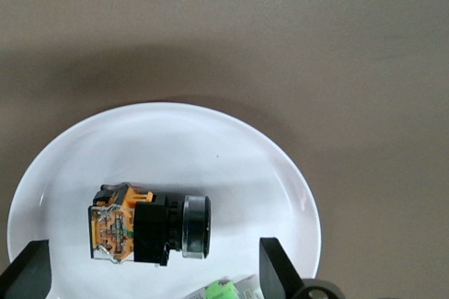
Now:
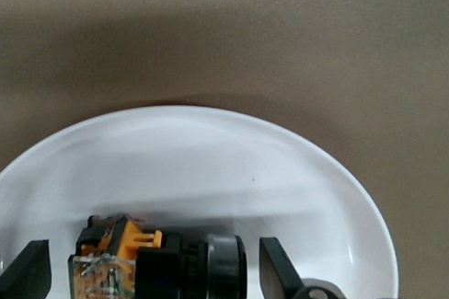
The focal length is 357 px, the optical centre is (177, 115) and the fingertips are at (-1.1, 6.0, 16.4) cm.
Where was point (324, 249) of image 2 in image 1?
[271, 208]
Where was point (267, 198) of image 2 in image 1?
[227, 169]
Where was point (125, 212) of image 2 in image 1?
[127, 180]
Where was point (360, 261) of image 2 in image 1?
[297, 217]
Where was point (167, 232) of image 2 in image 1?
[156, 193]
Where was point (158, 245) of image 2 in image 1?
[150, 200]
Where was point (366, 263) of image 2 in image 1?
[302, 218]
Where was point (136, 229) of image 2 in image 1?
[134, 192]
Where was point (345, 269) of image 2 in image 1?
[287, 222]
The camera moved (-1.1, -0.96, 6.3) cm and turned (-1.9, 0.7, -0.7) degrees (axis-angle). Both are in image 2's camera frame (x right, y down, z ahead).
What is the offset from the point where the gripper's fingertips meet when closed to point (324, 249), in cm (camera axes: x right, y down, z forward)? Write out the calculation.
Same point in image 1: (271, 208)
Lens distortion: small
With the camera's turn undone = (271, 208) rotated by (1.9, -0.7, 0.7) degrees = (265, 196)
Disparity in x = 265 - 324 = -59 px
Pixels from centre = 265 - 177 = 88 px
Depth = (focal length * move right - pixels from centre * move ahead) / disparity = (357 * (-1.1) - 88 * 6.3) / (-59) = (-392.7 - 554.4) / (-59) = -947.1 / (-59) = 16.1 cm
Right of the camera = (x - centre x) * depth / focal length = (324 - 177) * 16.1 / 357 = 6.6 cm
Down from the camera = (y - centre y) * depth / focal length = (249 - 115) * 16.1 / 357 = 6.0 cm
From the fingertips = (right, down, depth) - fingertips = (6.6, 6.0, 16.1) - (-1.1, 6.0, 16.4) = (7.7, 0.0, -0.3) cm
Between the fingers? no
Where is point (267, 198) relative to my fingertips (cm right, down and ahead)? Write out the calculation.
Same point in image 1: (227, 169)
Lens distortion: small
With the camera's turn undone = (227, 169) rotated by (1.9, -0.7, 0.7) degrees = (222, 157)
Disparity in x = 222 - 267 = -45 px
Pixels from centre = 222 - 177 = 45 px
Depth = (focal length * move right - pixels from centre * move ahead) / disparity = (357 * (-1.1) - 45 * 6.3) / (-45) = (-392.7 - 283.5) / (-45) = -676.2 / (-45) = 15.0 cm
Right of the camera = (x - centre x) * depth / focal length = (267 - 177) * 15.0 / 357 = 3.8 cm
Down from the camera = (y - centre y) * depth / focal length = (198 - 115) * 15.0 / 357 = 3.5 cm
From the fingertips = (right, down, depth) - fingertips = (3.8, 3.5, 15.0) - (-1.1, 6.0, 16.4) = (4.9, -2.5, -1.4) cm
Between the fingers? no
